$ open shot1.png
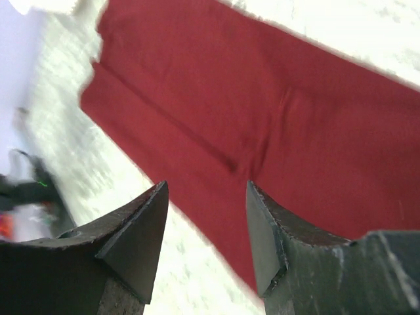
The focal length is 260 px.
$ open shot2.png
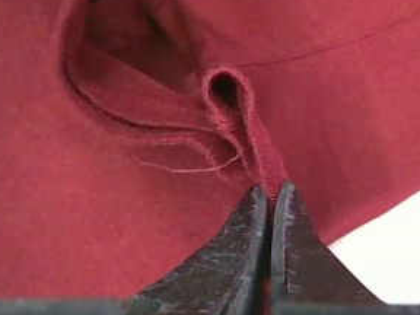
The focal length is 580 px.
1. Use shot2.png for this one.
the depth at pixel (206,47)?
The range from the camera to pixel (206,47) is 22.9cm.
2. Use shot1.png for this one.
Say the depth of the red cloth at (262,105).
The red cloth at (262,105) is at a depth of 25.6cm.
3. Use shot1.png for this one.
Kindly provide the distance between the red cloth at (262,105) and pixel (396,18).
The segment joining the red cloth at (262,105) and pixel (396,18) has a length of 12.1cm.
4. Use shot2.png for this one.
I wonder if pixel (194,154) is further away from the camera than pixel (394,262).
No.
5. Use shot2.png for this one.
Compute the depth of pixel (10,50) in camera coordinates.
The distance between the lens and pixel (10,50) is 22.0cm.
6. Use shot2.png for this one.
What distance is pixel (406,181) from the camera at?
Pixel (406,181) has a depth from the camera of 24.4cm.
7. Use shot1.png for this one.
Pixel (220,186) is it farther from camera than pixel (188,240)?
No.
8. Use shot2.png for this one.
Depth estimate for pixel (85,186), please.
Seen from the camera, pixel (85,186) lies at a depth of 21.9cm.
